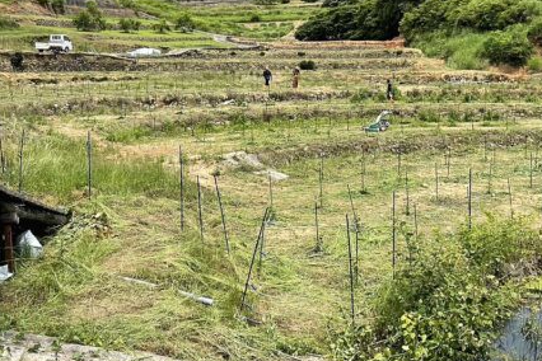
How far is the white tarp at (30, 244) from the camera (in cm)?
743.9
